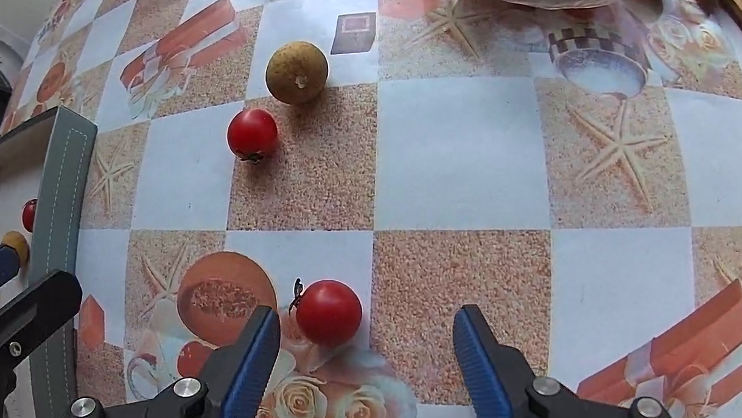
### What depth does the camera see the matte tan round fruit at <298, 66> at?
That's 13.8 centimeters.

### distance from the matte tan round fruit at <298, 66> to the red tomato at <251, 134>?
Around 3.3 centimeters, point to point.

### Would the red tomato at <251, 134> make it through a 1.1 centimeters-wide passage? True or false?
false

